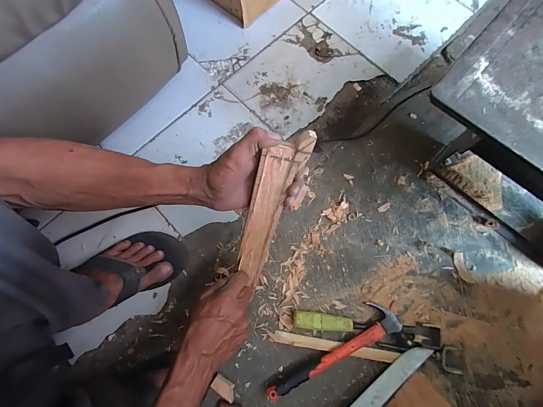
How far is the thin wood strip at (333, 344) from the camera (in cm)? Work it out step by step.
Opposite edges: (267, 335), (395, 358)
Real span across the line of sight ≈ 23.6 cm
Apparent span = √((395 - 267)² + (358 - 335)²) = 130 px
Focal length ≈ 280 px
Depth = focal length · real span / apparent span = 280 · 23.6 / 130 = 50.8 cm
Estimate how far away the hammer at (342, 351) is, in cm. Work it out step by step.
Opposite edges: (265, 391), (397, 318)
Real span across the line of sight ≈ 27.1 cm
Apparent span = √((397 - 265)² + (391 - 318)²) = 151 px
Depth = focal length · real span / apparent span = 280 · 27.1 / 151 = 50.3 cm
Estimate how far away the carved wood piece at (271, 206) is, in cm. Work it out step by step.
Opposite edges: (313, 131), (250, 283)
Real span across the line of sight ≈ 23.5 cm
Apparent span = √((313 - 250)² + (283 - 131)²) = 165 px
Depth = focal length · real span / apparent span = 280 · 23.5 / 165 = 39.9 cm
